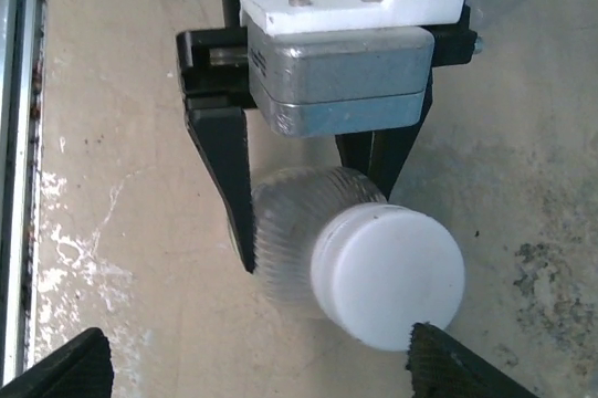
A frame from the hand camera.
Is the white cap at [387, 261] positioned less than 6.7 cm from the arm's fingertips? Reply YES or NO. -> YES
